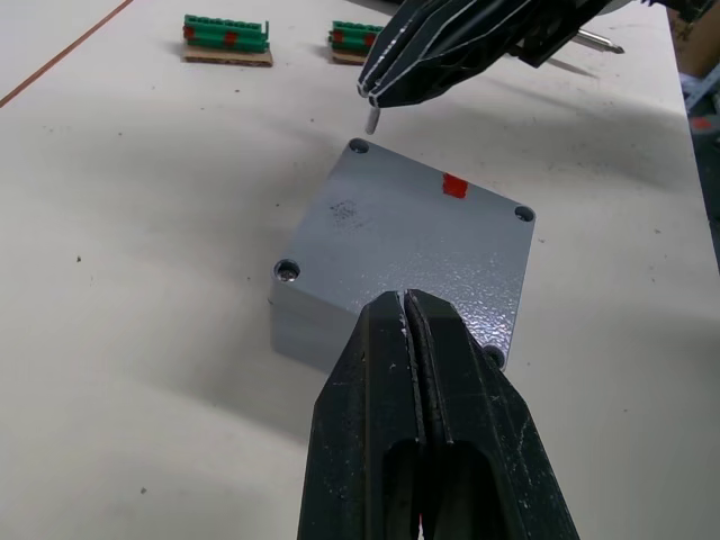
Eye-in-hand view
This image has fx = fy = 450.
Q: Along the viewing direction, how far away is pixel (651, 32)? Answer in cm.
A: 40.8 cm.
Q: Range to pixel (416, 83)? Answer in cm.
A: 13.8 cm.
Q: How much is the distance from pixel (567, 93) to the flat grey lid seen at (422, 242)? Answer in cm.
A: 24.9 cm.
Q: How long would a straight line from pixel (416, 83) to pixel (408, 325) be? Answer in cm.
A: 9.0 cm.
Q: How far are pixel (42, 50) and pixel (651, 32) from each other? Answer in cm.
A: 49.1 cm.
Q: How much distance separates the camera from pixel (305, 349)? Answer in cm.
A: 15.9 cm.
